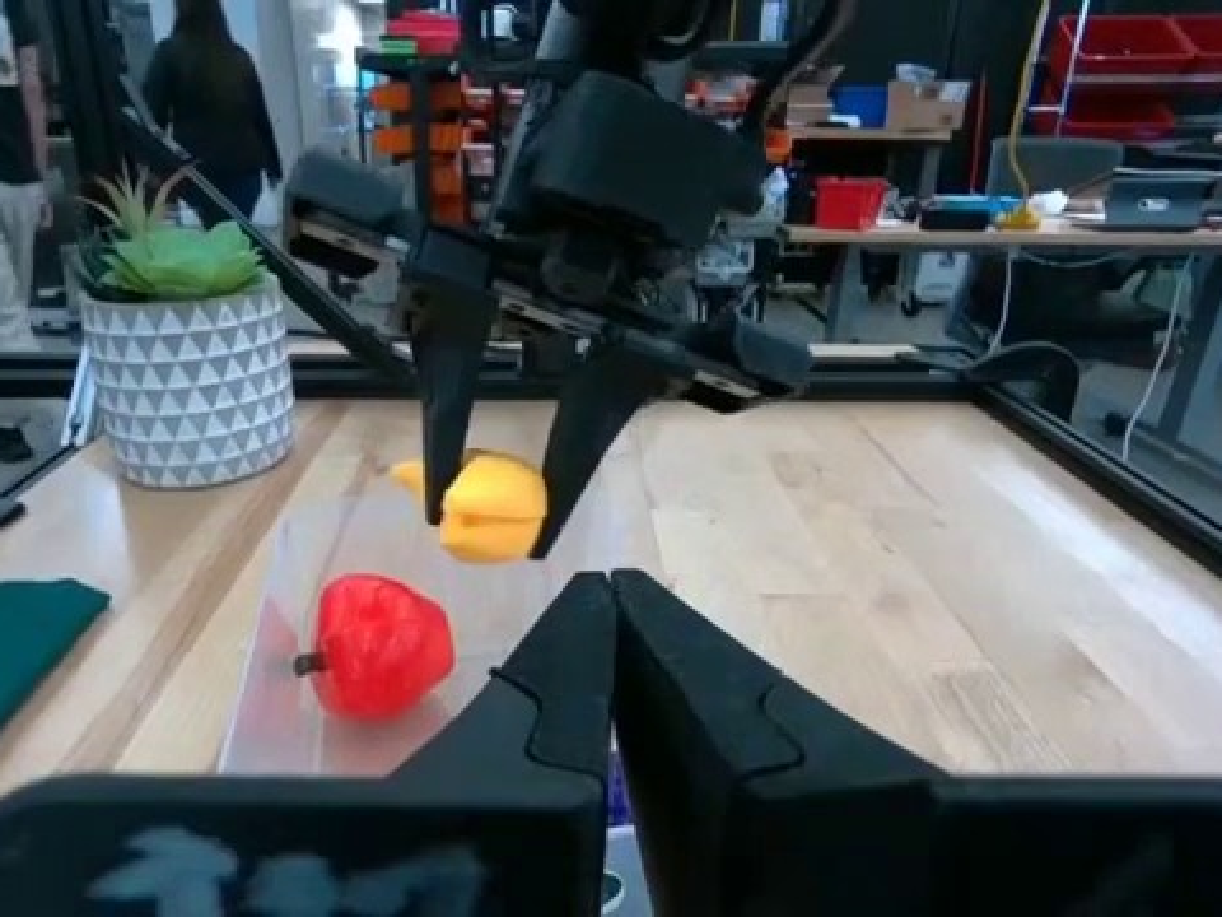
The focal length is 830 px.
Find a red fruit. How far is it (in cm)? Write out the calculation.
Location: (378, 663)
Edges: (353, 718), (403, 587)
Size in pixels = sqrt((403 - 353)^2 + (718 - 587)^2) = 140 px
Physical size ≈ 5.6 cm
Distance = focal length * physical size / size in pixels = 830 * 5.6 / 140 = 33.2 cm
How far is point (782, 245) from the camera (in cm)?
231.9
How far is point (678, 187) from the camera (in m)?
0.228
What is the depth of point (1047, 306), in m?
2.728
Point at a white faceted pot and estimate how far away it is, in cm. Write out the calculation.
Location: (192, 357)
Edges: (97, 398), (289, 374)
Size in pixels = sqrt((289 - 97)^2 + (398 - 374)^2) = 193 px
Physical size ≈ 12.6 cm
Distance = focal length * physical size / size in pixels = 830 * 12.6 / 193 = 54.2 cm
